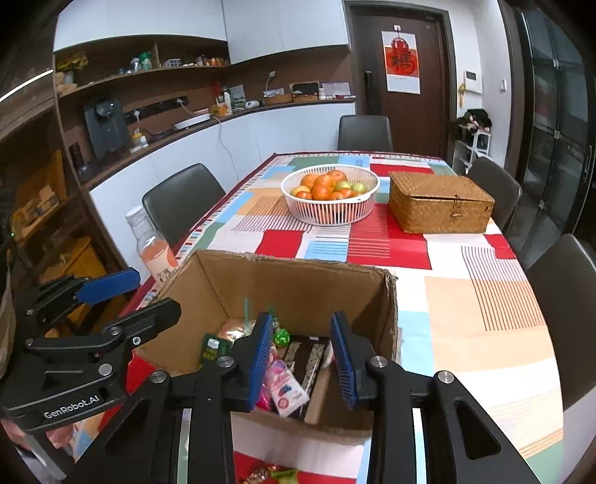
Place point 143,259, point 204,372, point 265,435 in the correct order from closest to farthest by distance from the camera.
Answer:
point 204,372 < point 265,435 < point 143,259

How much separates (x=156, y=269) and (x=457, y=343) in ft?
1.702

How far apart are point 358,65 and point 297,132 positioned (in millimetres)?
895

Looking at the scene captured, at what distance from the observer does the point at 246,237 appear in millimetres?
538

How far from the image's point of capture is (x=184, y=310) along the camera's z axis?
0.247 metres

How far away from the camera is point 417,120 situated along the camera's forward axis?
69.60 inches

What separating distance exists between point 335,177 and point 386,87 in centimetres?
186.0

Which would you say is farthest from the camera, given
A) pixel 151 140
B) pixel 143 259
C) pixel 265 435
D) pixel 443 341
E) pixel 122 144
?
pixel 151 140

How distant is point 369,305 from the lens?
23.3cm

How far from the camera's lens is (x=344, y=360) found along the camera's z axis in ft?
0.264

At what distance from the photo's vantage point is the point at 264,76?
65.05 inches

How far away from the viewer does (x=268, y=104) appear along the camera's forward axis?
171.6cm

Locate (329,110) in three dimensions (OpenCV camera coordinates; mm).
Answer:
(226, -1171, 1563)

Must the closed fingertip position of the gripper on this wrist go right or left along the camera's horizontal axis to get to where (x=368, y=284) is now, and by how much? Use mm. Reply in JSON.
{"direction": "right", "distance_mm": 64}

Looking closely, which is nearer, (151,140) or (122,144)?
(122,144)

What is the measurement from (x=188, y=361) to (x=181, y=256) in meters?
0.322

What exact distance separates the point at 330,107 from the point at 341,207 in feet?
4.995

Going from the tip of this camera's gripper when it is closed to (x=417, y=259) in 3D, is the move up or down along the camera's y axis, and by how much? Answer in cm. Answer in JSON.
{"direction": "up", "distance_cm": 3.1}

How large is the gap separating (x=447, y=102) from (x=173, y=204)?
7.701 feet

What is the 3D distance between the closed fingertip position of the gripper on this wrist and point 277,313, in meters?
0.167

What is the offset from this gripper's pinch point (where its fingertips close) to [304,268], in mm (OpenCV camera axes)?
(2, -25, 97)

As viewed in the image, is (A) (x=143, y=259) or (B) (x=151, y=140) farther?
(B) (x=151, y=140)

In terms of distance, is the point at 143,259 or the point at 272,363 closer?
the point at 272,363

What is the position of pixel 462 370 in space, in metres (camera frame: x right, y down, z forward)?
(0.223, 0.158, 0.232)

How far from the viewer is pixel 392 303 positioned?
6.99 inches

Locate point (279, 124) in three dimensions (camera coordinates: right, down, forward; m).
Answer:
(-0.188, -1.125, 1.727)

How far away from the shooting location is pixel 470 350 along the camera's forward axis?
9.84 inches
